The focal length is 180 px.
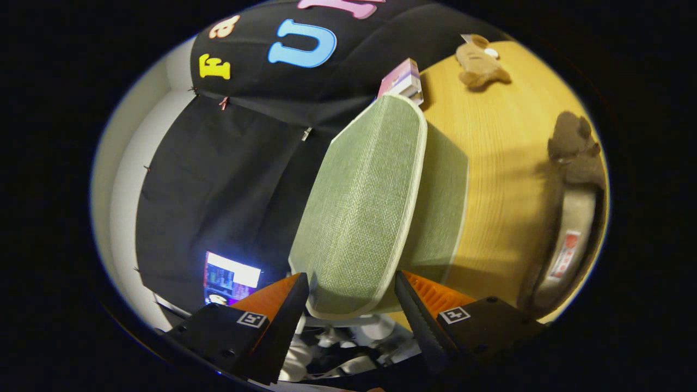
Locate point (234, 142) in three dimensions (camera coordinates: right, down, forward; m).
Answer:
(-0.715, -0.416, 0.851)

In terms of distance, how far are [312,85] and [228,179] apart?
29.81 inches

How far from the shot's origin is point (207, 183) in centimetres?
77.1

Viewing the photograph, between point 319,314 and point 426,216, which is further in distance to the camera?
point 426,216

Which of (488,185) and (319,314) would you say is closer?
(319,314)

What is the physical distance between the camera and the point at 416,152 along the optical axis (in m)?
0.14

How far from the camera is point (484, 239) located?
18.4 centimetres

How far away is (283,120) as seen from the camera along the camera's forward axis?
97.9cm

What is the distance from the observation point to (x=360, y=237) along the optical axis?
125 millimetres

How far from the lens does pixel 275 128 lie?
965 mm

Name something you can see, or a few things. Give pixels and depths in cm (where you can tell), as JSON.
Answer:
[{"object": "brown fuzzy shoe", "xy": [574, 163]}, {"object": "brown plush toy", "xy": [480, 65]}, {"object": "green fabric storage box", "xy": [444, 201], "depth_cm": 20.2}, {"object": "lit screen", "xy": [231, 277], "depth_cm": 74.8}, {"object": "wooden table", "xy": [506, 163]}]

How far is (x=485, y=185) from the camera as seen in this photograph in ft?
0.68

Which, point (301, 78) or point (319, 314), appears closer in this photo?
point (319, 314)

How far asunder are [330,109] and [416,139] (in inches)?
39.10

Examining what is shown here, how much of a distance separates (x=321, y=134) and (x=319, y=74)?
0.49 meters

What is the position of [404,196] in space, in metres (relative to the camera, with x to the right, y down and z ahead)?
(0.040, -0.005, 0.136)

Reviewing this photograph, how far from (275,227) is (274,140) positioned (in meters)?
0.60

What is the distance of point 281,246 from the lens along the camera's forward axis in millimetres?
954
